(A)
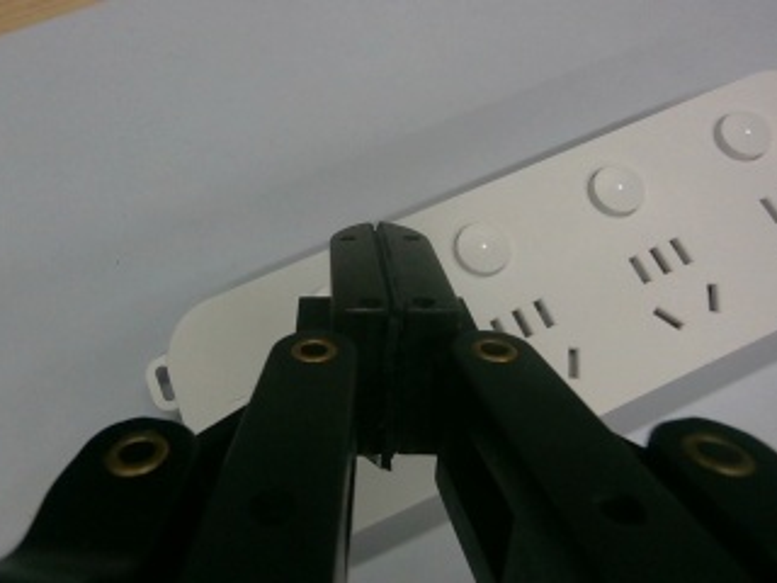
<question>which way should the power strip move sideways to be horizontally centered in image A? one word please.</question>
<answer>left</answer>
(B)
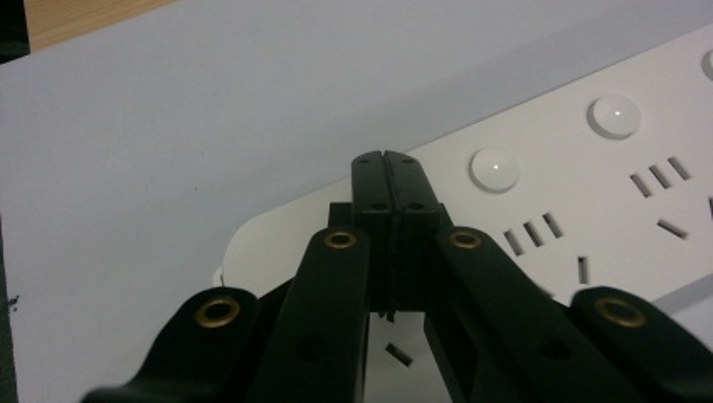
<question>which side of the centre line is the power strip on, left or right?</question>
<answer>right</answer>
